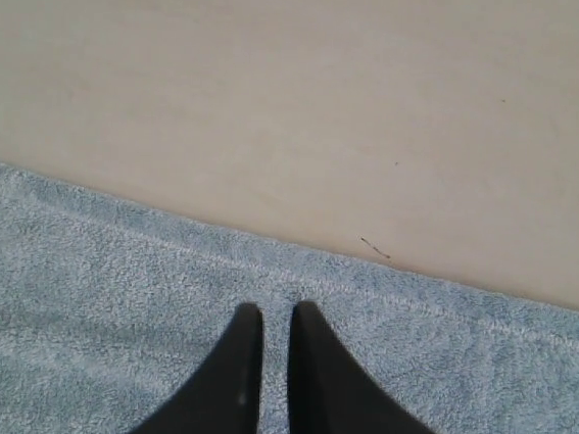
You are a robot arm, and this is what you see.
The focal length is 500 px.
Range to the spot at pixel (169, 276), in centimetres? Return JSON.
=> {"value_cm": 32.9}
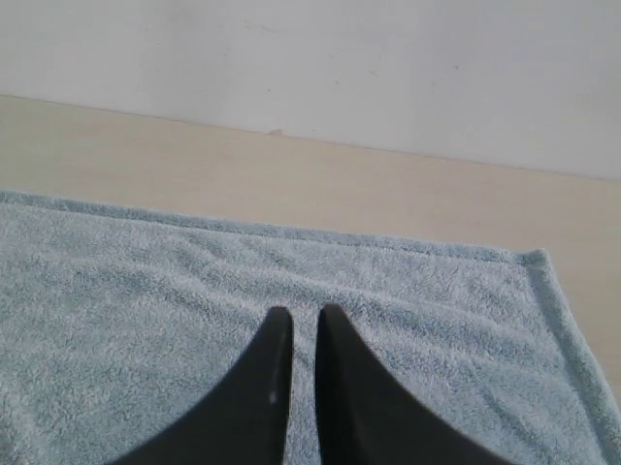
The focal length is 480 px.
Range to the spot at pixel (95, 91), in centimetres? Return JSON.
=> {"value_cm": 74.3}
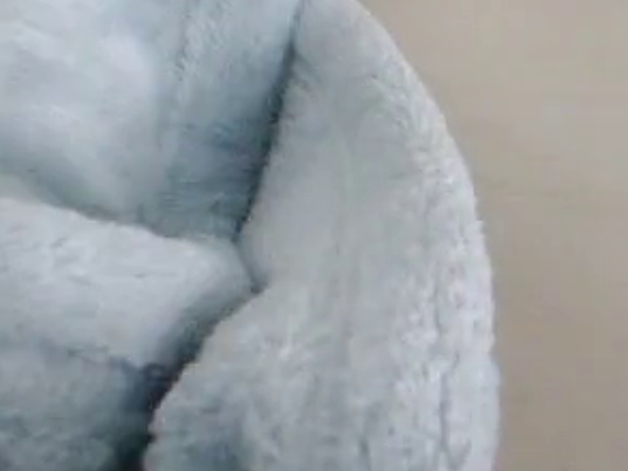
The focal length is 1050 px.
Range to the spot at pixel (159, 20), in centimetres? Return JSON.
=> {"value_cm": 21.4}
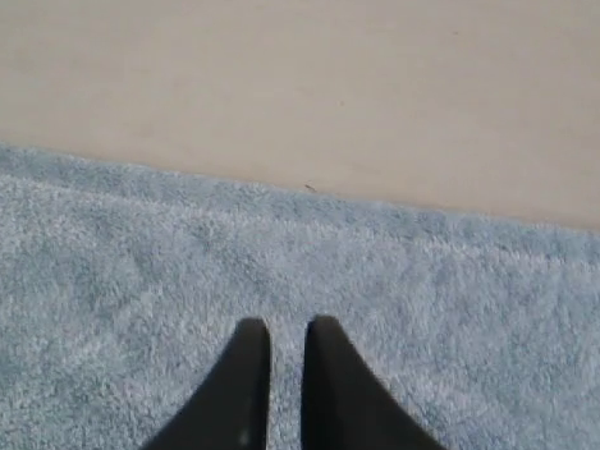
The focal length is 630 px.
Range to the spot at pixel (360, 281), in centimetres? Return JSON.
=> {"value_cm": 31.6}
